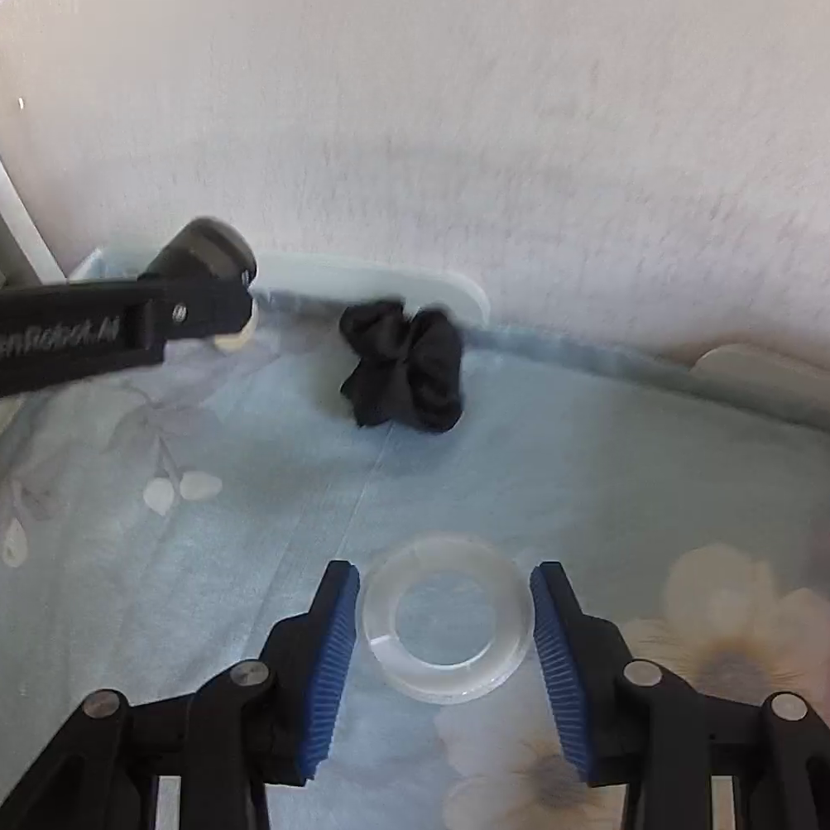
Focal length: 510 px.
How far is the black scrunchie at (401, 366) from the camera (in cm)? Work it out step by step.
Actual size: about 4.4 cm
Edges: (357, 366), (461, 366)
Size in the image = 461 - 357 = 104 px
Depth = focal length * actual size / size in the image = 510 * 4.4 / 104 = 21.6 cm
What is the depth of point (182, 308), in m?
0.12
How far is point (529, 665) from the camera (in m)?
0.17
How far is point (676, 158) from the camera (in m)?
0.14
